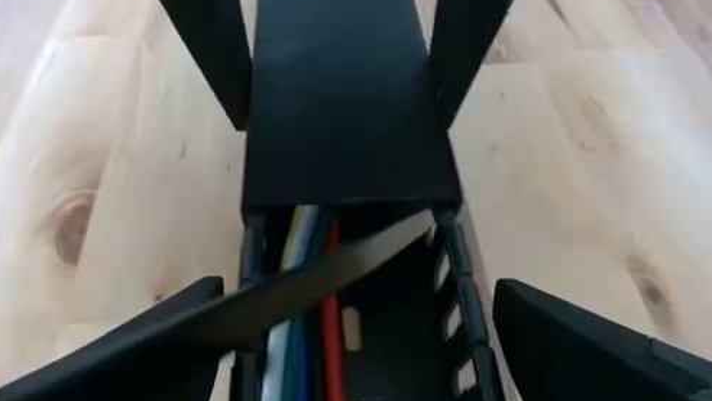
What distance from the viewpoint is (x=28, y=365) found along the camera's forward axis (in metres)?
0.125

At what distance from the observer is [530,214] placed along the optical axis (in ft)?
0.542

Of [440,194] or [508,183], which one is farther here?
[508,183]

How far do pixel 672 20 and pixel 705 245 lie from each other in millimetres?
130

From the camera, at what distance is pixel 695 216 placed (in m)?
0.168

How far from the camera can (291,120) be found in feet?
0.397

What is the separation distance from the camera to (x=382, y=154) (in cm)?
11.6

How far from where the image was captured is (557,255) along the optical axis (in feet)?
0.512

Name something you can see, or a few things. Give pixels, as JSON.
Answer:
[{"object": "thin dark strip", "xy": [319, 275]}, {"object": "cables", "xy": [301, 374]}]

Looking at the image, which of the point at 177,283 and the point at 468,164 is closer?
the point at 177,283

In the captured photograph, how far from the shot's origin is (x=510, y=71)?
0.209 meters

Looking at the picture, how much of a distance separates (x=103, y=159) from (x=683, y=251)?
20.5 cm

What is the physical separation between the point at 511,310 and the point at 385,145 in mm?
48

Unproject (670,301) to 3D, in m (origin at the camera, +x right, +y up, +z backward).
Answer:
(0.096, -0.031, -0.148)

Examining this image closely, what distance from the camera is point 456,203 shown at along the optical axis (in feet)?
0.360

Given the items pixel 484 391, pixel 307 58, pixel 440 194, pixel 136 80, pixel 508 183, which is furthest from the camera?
pixel 136 80

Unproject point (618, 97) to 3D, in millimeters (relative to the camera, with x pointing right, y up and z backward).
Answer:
(108, 42, -202)

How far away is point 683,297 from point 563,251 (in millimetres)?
36
